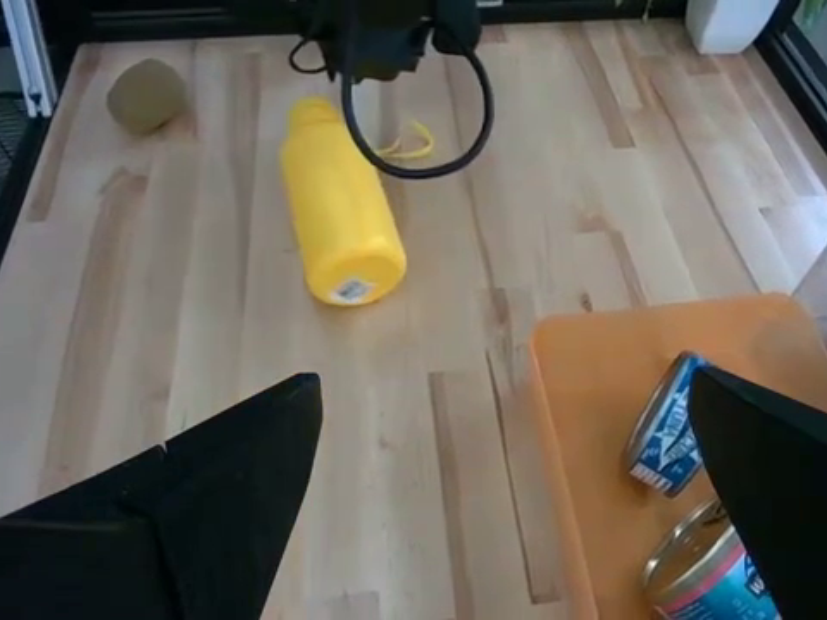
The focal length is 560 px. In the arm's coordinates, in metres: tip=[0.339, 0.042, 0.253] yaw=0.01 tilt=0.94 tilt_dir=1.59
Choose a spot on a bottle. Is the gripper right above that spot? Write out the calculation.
Bottle: at (343, 224)
Spot straight below the gripper: (488, 578)
Offset right in the picture ≈ -0.096 m
Offset up in the picture ≈ 0.208 m
Picture right, in the arm's axes = (cos(yaw), sin(yaw)) = (cos(0.01), sin(0.01)) = (1.000, 0.010)
Picture up, in the arm's axes = (-sin(yaw), cos(yaw)) = (-0.010, 1.000)
Move = offset right * picture right + offset up * picture up = -0.096 * (1.000, 0.010) + 0.208 * (-0.010, 1.000) = (-0.098, 0.207) m
Goal = tip + move = (0.339, 0.042) + (-0.098, 0.207) = (0.241, 0.249) m
Distance to move = sqrt((-0.098)^2 + 0.207^2) = 0.229 m
Lined up (within 0.02 m)? 0.229 >= 0.02, so no
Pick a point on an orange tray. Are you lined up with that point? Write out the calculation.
Orange tray: at (603, 353)
Spot straight below the gripper: (488, 578)
Offset right in the picture ≈ 0.082 m
Offset up in the picture ≈ 0.139 m
Picture right, in the arm's axes = (cos(yaw), sin(yaw)) = (cos(0.01), sin(0.01)) = (1.000, 0.010)
Picture up, in the arm's axes = (-sin(yaw), cos(yaw)) = (-0.010, 1.000)
Move = offset right * picture right + offset up * picture up = 0.082 * (1.000, 0.010) + 0.139 * (-0.010, 1.000) = (0.081, 0.140) m
Goal = tip + move = (0.339, 0.042) + (0.081, 0.140) = (0.420, 0.182) m
Distance to move = sqrt(0.081^2 + 0.140^2) = 0.162 m
Lined up (within 0.02 m)? 0.162 >= 0.02, so no
